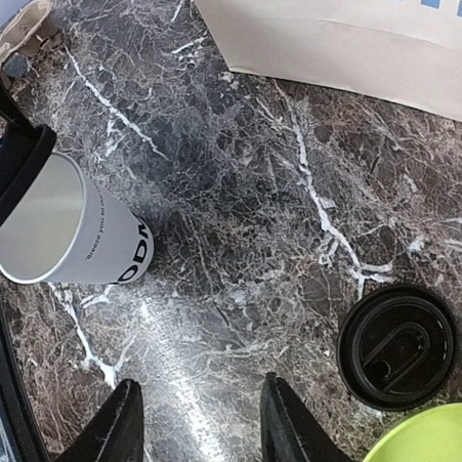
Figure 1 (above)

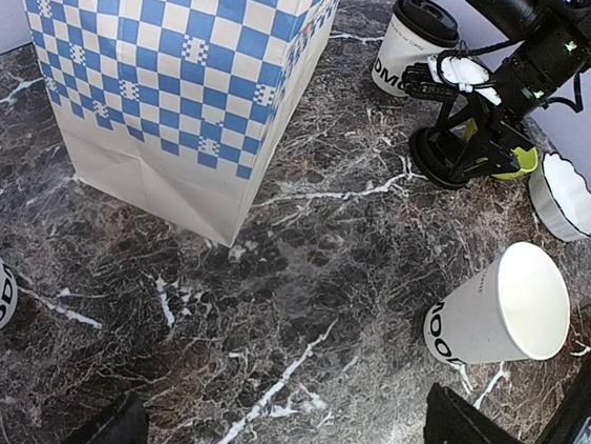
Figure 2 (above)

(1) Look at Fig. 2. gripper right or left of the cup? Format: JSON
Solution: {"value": "left"}
